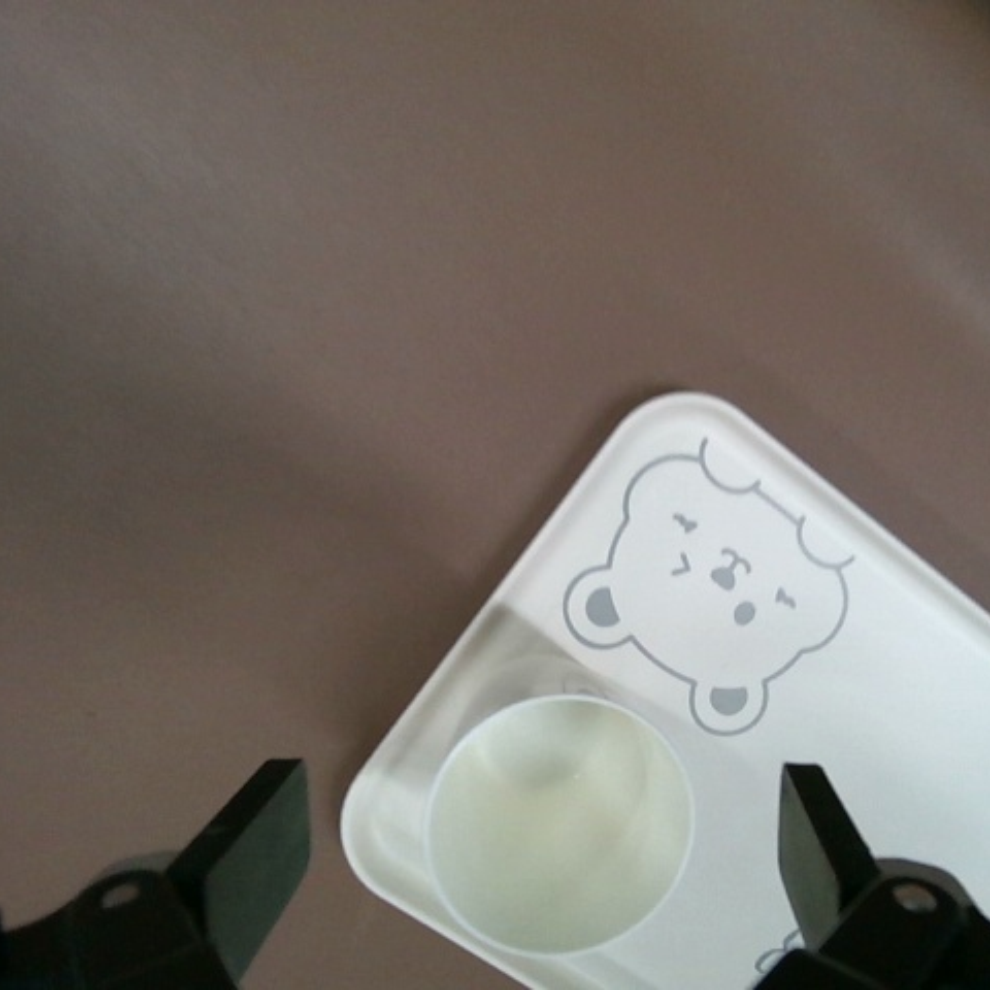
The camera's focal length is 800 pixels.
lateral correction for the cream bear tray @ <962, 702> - right
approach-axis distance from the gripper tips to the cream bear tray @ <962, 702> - 6 inches
